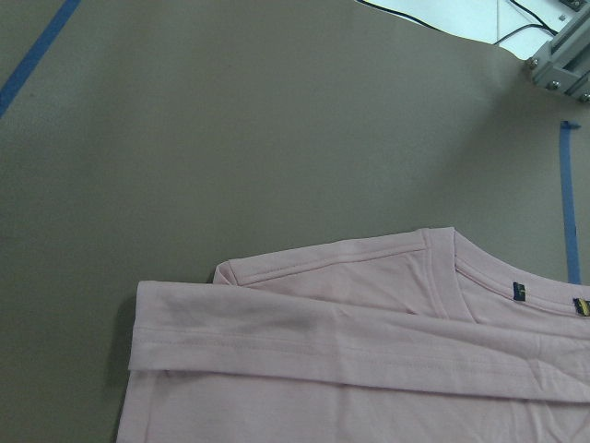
Please tell me whether the surface at 542,122 or the surface at 321,411 is farther from the camera. The surface at 542,122.
How far is it from the surface at 75,390 over to the surface at 542,122 in m? ~0.388 m.
farther from camera: the surface at 365,199 than the surface at 465,425? Yes.
what is distance of the surface at 516,360 to the camera
Use m. ~0.266 m.
Which of the surface at 75,390 and the surface at 367,117 is at the greater distance from the camera? The surface at 367,117.
